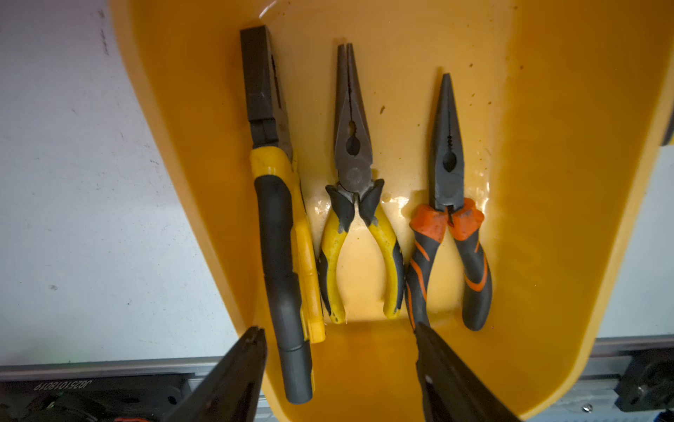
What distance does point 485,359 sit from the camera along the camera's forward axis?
159 millimetres

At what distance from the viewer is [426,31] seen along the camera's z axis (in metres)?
0.12

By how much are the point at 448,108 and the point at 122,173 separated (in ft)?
0.63

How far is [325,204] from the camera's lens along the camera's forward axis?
0.496ft

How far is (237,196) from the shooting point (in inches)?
4.13

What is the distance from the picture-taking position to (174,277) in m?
0.17

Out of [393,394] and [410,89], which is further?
[393,394]

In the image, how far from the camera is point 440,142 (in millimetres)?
131

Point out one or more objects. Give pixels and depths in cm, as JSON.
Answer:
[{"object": "shallow yellow tray", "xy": [539, 182], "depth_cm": 12.4}]

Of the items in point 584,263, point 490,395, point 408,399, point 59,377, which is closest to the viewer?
point 490,395

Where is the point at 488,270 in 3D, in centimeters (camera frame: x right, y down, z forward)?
(9.8, 3.8, 15.3)

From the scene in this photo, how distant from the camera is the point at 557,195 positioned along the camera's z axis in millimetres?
116

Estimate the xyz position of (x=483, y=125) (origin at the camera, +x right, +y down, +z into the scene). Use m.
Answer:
(0.084, -0.045, 0.136)

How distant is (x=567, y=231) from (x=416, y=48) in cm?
11.3

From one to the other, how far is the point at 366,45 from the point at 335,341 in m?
0.18

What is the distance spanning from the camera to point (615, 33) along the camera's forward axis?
8.4cm

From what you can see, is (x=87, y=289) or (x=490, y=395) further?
(x=87, y=289)

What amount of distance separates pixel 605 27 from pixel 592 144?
0.04m
